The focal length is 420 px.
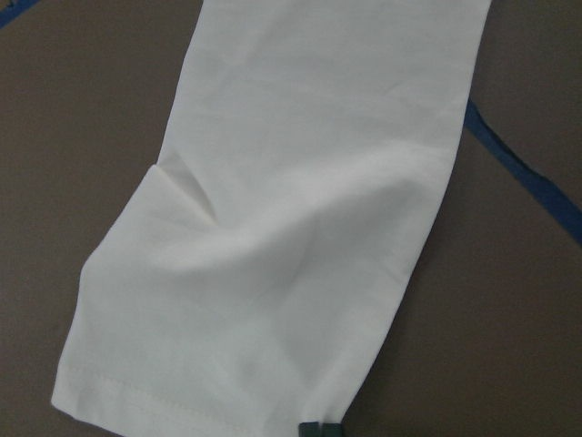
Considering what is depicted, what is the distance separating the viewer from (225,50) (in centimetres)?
20.0

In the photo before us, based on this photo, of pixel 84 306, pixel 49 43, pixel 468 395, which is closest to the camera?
pixel 468 395

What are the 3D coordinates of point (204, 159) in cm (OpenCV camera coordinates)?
(-3.9, -2.7, 18.7)

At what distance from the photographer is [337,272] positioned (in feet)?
0.552

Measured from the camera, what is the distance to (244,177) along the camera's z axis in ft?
0.601

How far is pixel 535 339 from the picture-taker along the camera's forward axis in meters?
0.158

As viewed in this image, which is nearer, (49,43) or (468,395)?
(468,395)

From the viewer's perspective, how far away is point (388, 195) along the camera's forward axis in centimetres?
16.9

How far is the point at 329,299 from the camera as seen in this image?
16.6 cm

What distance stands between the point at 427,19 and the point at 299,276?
12.7 cm

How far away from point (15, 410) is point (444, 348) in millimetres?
176

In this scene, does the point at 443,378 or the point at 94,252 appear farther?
the point at 94,252

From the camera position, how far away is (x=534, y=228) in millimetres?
167

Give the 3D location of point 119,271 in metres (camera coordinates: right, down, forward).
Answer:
(-0.073, 0.021, 0.179)

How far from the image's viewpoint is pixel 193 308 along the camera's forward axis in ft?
0.565

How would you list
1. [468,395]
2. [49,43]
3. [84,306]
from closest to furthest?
[468,395] → [84,306] → [49,43]

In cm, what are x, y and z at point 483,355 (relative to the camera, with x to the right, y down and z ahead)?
(7.2, 5.1, 15.9)

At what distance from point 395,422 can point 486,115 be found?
5.10 inches

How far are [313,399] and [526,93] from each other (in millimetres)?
153

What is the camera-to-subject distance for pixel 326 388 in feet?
0.511

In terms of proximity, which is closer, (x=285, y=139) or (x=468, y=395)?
(x=468, y=395)

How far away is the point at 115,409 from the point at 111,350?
0.023 m
